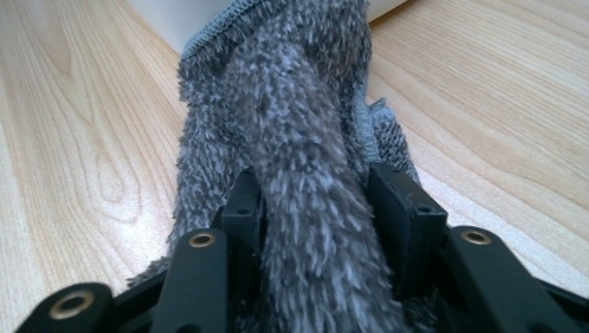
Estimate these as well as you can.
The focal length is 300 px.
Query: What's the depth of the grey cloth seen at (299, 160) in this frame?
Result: 7.3 cm
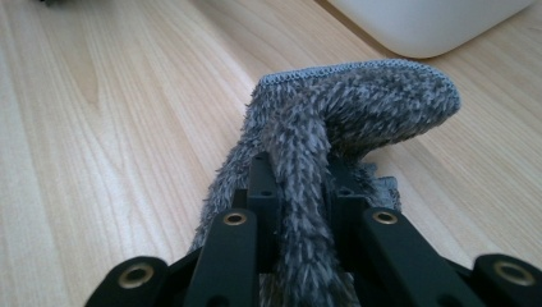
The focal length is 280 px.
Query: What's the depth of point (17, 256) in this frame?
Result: 12.5 cm
